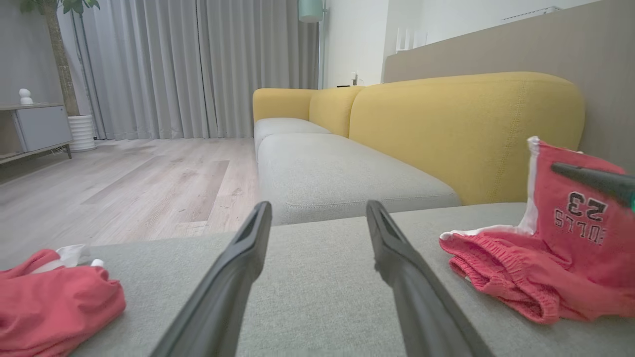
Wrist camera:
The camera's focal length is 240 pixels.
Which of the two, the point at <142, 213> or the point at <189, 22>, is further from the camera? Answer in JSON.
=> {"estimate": "point at <189, 22>"}
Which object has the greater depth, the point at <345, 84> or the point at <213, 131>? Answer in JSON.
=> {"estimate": "point at <213, 131>"}
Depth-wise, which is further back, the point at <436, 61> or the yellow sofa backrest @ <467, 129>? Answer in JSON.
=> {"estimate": "point at <436, 61>"}
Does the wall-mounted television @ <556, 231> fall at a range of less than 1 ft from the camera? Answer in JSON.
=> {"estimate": null}
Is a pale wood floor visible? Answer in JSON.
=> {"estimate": true}
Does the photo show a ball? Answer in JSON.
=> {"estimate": false}
